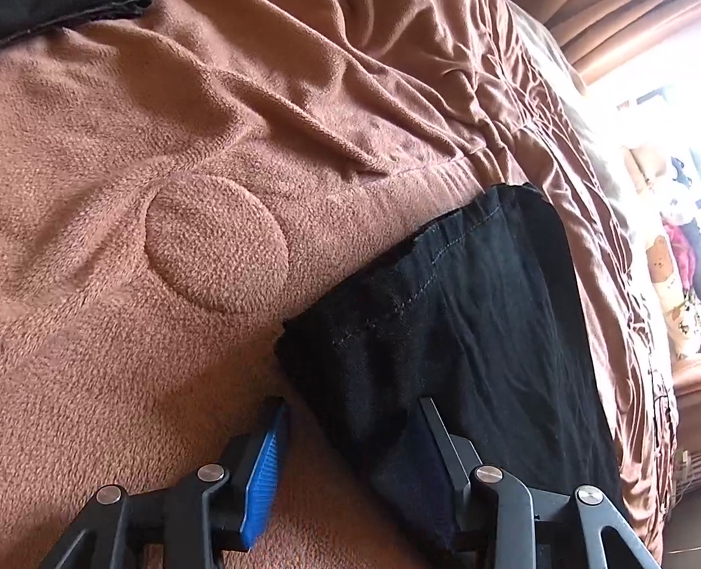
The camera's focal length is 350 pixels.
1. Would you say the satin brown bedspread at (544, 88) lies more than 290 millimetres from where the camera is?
Yes.
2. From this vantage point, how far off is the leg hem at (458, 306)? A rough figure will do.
162 millimetres.
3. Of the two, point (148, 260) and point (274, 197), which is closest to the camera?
Point (148, 260).
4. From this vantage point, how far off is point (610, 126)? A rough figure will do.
981 millimetres.
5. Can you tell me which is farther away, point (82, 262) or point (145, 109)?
Point (145, 109).
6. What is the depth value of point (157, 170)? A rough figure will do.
103 millimetres.
